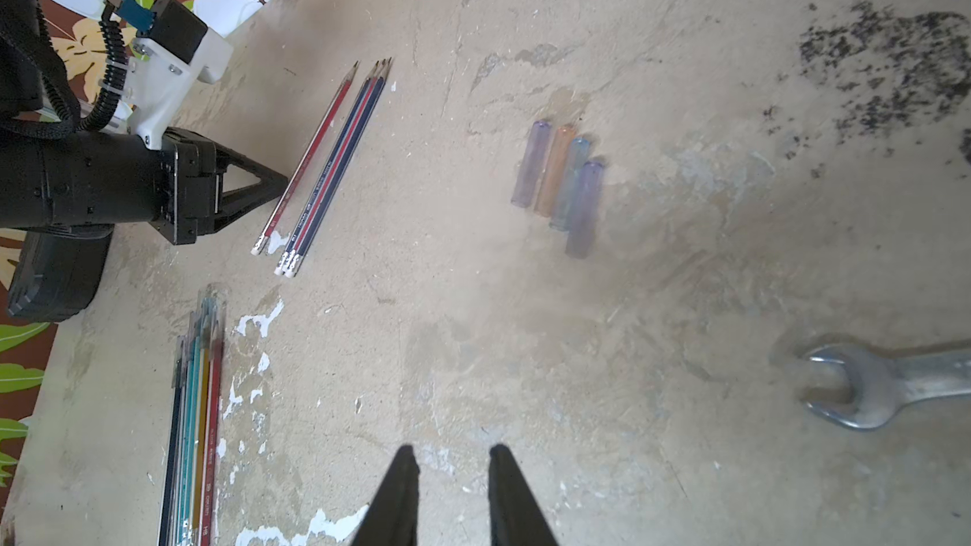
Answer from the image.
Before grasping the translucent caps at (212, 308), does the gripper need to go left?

yes

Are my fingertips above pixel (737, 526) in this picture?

yes

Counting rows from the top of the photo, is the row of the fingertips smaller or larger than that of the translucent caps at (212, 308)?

larger

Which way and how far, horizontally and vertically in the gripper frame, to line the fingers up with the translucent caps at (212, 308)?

left 22.8 centimetres, down 12.7 centimetres

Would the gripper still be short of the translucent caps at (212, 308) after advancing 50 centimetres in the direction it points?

no

